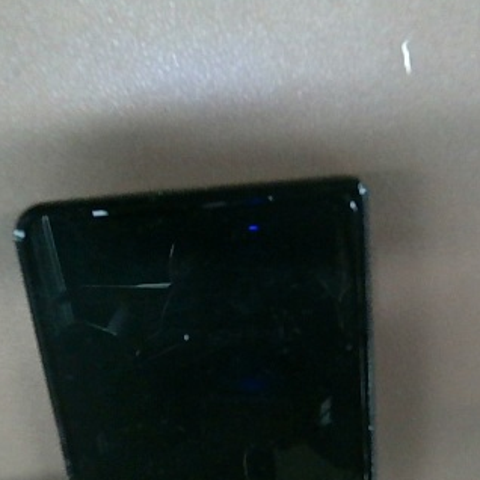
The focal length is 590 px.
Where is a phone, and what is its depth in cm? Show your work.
Location: (203, 314)
Opposite edges: (62, 439), (370, 430)
Size in the image = sqrt((370 - 62)^2 + (439 - 430)^2) = 308 px
Physical size ≈ 6.7 cm
Depth = focal length * physical size / size in the image = 590 * 6.7 / 308 = 12.8 cm
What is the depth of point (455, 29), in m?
0.117
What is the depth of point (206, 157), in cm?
12.4
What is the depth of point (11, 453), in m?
0.146
